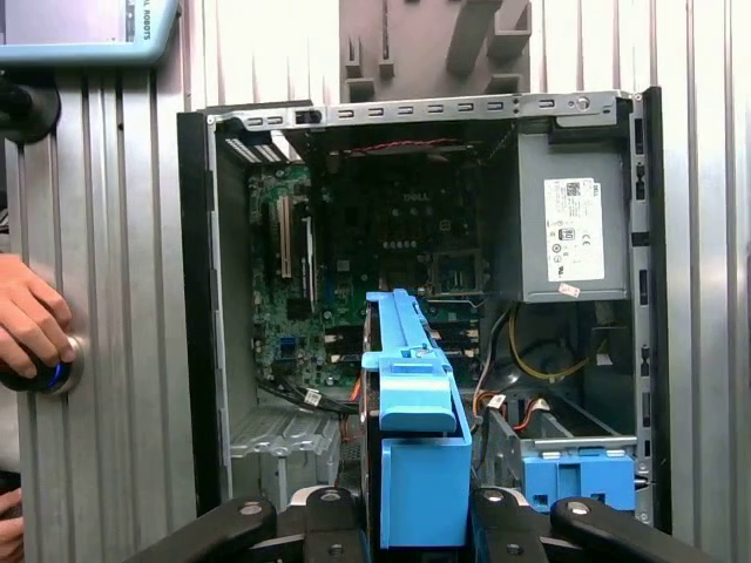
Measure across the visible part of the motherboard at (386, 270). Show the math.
Actual span ≈ 24.4 cm
Opposite edges: (254, 279), (483, 264)
Span in pixels = √((483 - 254)² + (279 - 264)²) = 229 px
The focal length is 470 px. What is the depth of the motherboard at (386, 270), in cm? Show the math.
Depth = focal length · actual span / span in pixels = 470 · 24.4 / 229 = 50.1 cm
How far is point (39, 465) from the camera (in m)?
0.540
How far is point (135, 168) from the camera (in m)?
0.530
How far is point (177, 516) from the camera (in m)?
0.533
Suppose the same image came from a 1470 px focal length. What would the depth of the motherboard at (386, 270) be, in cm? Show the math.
Depth = focal length · actual span / span in pixels = 1470 · 24.4 / 229 = 156.6 cm
